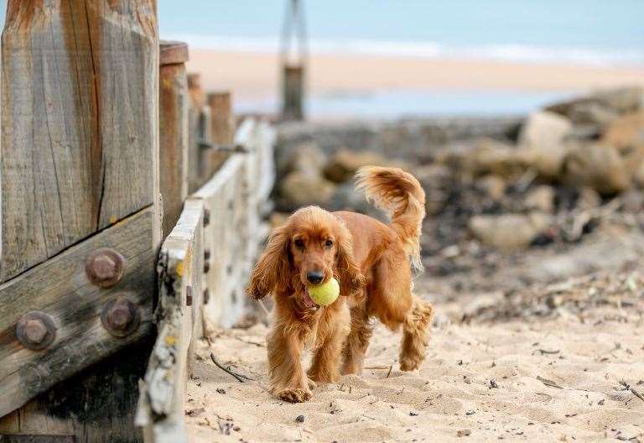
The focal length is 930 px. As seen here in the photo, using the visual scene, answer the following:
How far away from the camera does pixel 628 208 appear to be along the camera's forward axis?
12352 mm

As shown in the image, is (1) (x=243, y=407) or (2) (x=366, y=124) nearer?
(1) (x=243, y=407)

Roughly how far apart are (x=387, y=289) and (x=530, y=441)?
1.67 metres

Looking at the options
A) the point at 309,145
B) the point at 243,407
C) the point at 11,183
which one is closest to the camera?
the point at 11,183

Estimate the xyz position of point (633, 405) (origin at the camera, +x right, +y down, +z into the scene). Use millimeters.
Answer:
(1472, 870, 4387)

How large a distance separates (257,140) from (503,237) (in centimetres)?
332

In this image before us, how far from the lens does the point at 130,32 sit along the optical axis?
3.49m

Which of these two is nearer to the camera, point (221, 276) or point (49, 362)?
point (49, 362)

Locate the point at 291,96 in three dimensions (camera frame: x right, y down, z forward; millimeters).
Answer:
(-568, -2311, 17234)

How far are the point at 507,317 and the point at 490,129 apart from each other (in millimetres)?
9631

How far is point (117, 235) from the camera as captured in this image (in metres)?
3.58

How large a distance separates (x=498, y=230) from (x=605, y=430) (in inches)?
302

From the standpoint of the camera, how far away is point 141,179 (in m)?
3.57

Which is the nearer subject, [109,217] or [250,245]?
[109,217]

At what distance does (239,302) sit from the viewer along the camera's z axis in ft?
27.9

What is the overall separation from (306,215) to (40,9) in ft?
5.82

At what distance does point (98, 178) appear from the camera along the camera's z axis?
3.56 m

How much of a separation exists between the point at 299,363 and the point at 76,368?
142 centimetres

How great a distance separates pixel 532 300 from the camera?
7.54 m

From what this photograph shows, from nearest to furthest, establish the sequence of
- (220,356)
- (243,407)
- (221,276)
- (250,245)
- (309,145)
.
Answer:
(243,407) < (220,356) < (221,276) < (250,245) < (309,145)

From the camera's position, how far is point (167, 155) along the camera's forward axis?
500cm

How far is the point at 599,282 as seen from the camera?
775cm

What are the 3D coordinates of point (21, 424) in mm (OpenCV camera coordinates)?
(-1187, 803, 3666)
